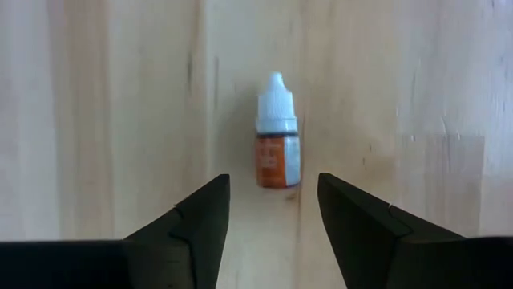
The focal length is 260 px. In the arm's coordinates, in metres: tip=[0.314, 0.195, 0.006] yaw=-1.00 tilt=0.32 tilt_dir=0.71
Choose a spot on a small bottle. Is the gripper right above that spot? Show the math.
Small bottle: at (277, 152)
Going straight down, the gripper lands at: (280, 187)
Gap right in the image ≈ -0.002 m
Gap up in the image ≈ 0.016 m
Image right, in the arm's axes = (cos(yaw), sin(yaw)) = (cos(-1.00), sin(-1.00)) = (0.540, -0.841)
Image up, in the arm's axes = (-sin(yaw), cos(yaw)) = (0.841, 0.540)
Move = gap right × image right + gap up × image up = -0.002 × (0.540, -0.841) + 0.016 × (0.841, 0.540) = (0.012, 0.010) m
New position = tip + move = (0.314, 0.195) + (0.012, 0.010) = (0.326, 0.205) m
Length of the move = √(0.012² + 0.010²) = 0.016 m
Lined up (within 0.02 m)? 0.016 < 0.02, so yes
